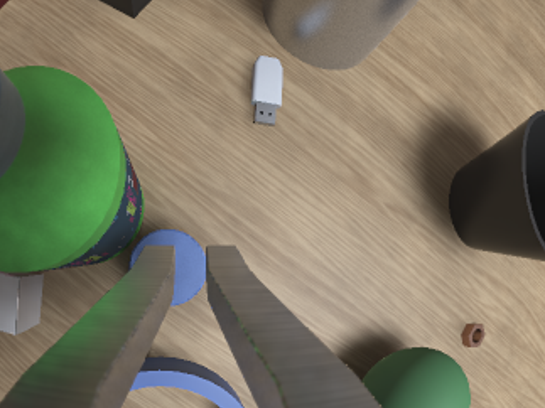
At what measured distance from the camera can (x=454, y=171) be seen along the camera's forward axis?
245 millimetres

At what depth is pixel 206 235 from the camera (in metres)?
0.193

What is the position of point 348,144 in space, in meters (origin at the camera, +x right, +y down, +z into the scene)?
(0.048, -0.036, 0.223)

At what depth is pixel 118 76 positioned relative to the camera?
190mm

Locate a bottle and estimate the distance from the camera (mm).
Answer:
(48, 177), 71 mm

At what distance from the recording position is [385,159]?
0.229m

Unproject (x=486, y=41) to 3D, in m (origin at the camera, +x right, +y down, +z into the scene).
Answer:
(0.210, -0.142, 0.284)

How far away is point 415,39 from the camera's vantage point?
256 millimetres

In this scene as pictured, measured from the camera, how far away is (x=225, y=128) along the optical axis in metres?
0.203

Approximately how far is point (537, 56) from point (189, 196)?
15.35 inches

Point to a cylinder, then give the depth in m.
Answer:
[184,262], 0.168 m

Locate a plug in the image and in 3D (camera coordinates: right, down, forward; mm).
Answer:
[265, 90], at (-3, -65, 205)

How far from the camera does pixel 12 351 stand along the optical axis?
15.4cm

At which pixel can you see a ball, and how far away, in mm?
(422,397), 152 mm

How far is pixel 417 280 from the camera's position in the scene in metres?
0.225
